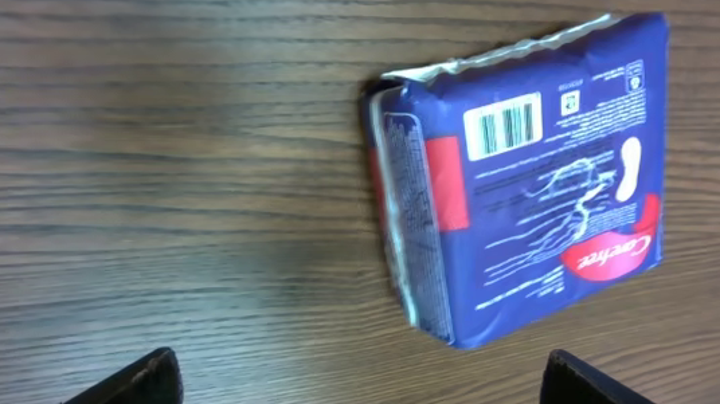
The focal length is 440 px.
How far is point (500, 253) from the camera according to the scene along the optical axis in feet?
0.595

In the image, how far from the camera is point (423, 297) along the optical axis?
0.198m

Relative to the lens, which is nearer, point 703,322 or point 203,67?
point 203,67

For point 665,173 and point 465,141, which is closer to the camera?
point 465,141

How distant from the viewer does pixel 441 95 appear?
6.19 inches

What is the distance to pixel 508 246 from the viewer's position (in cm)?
18.3

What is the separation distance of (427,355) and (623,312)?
6.60 inches

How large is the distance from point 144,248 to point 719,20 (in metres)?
0.353

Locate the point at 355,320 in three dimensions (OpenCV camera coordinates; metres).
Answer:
(-0.003, 0.065, 0.238)

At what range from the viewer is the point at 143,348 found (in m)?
0.200

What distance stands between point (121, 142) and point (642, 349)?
0.393m

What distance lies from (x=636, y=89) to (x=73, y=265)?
0.249 metres

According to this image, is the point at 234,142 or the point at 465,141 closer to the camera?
the point at 465,141

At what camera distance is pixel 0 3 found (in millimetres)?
148

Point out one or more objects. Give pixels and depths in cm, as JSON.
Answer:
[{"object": "barcode", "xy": [507, 126], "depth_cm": 16.7}, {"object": "purple-blue pack", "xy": [525, 176], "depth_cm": 17.6}]

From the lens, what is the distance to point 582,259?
7.98 inches

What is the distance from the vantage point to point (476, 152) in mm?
165

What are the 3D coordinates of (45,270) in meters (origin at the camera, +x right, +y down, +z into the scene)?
(-0.129, 0.028, 0.176)
